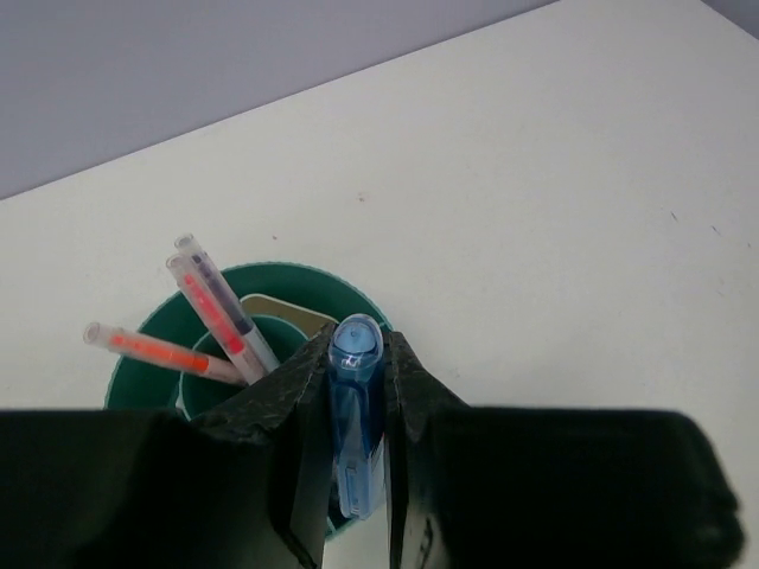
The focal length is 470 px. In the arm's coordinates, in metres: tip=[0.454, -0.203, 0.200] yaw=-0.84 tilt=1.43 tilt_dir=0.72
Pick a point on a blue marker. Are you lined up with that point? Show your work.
Blue marker: pixel (357, 364)
Going straight down, the gripper lands at: (356, 457)
Gap right in the picture ~ -0.001 m
Gap up in the picture ~ -0.021 m, ignoring height (the point only appears above the landing spot because of the viewpoint)
Picture right, in the arm's axes = (cos(yaw), sin(yaw)) = (cos(-0.84), sin(-0.84)) = (0.667, -0.745)
Picture up, in the arm's axes = (-sin(yaw), cos(yaw)) = (0.745, 0.667)
Move = gap right * picture right + gap up * picture up = -0.001 * (0.667, -0.745) + (-0.021) * (0.745, 0.667) = (-0.016, -0.013) m
Goal = tip + move = (0.454, -0.203) + (-0.016, -0.013) = (0.438, -0.216) m
Length of the move = sqrt((-0.016)**2 + (-0.013)**2) = 0.021 m
Lined up (within 0.02 m)? 0.021 >= 0.02, so no
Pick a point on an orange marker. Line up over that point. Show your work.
Orange marker: pixel (133, 344)
Going straight down, the gripper lands at: (356, 457)
Gap right in the picture ~ -0.086 m
Gap up in the picture ~ 0.009 m
Picture right, in the arm's axes = (cos(yaw), sin(yaw)) = (cos(-0.84), sin(-0.84)) = (0.667, -0.745)
Picture up, in the arm's axes = (-sin(yaw), cos(yaw)) = (0.745, 0.667)
Move = gap right * picture right + gap up * picture up = -0.086 * (0.667, -0.745) + 0.009 * (0.745, 0.667) = (-0.051, 0.070) m
Goal = tip + move = (0.454, -0.203) + (-0.051, 0.070) = (0.403, -0.133) m
Length of the move = sqrt((-0.051)**2 + 0.070**2) = 0.087 m
Lined up before the move (within 0.02 m)? 0.087 >= 0.02, so no
